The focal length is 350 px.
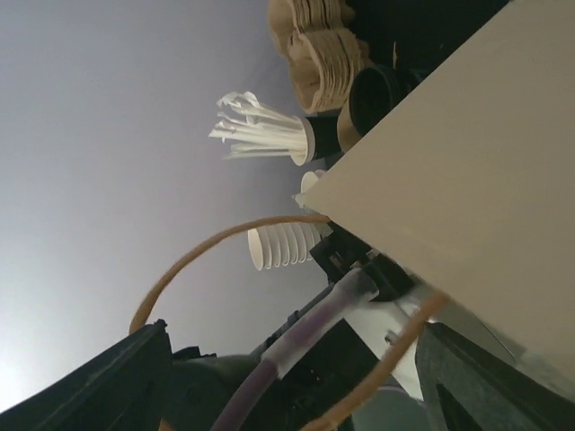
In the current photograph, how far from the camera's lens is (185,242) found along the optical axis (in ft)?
2.56

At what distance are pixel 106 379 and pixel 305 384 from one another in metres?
0.14

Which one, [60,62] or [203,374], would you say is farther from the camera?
[60,62]

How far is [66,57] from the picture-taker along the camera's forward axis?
2.224ft

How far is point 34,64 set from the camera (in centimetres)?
66.2

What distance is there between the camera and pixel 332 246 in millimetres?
193

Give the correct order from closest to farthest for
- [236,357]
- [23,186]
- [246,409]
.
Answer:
[246,409], [236,357], [23,186]

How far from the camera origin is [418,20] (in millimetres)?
454

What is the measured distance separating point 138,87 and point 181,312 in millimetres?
494

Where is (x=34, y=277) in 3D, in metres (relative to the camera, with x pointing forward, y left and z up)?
(0.689, 0.494, -0.120)

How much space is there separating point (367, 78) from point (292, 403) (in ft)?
1.25

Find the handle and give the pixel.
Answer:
[216, 235]

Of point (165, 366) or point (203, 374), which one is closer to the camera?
point (165, 366)

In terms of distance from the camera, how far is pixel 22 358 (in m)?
0.69

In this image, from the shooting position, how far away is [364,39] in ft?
1.85

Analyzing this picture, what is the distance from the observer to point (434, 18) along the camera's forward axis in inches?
16.98

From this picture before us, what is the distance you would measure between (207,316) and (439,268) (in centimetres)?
74.4

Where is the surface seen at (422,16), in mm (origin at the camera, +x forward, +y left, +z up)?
(447, -178, 257)
